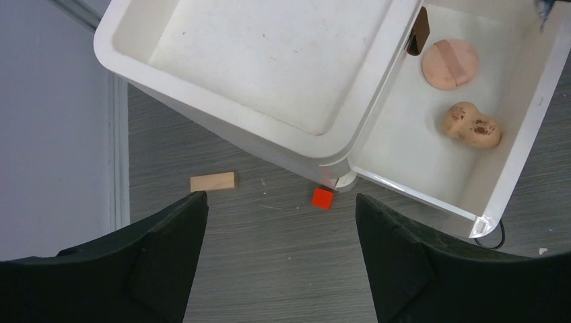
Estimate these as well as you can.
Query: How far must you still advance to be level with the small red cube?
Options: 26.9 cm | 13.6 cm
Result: 13.6 cm
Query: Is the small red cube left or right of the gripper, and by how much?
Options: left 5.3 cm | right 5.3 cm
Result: right 5.3 cm
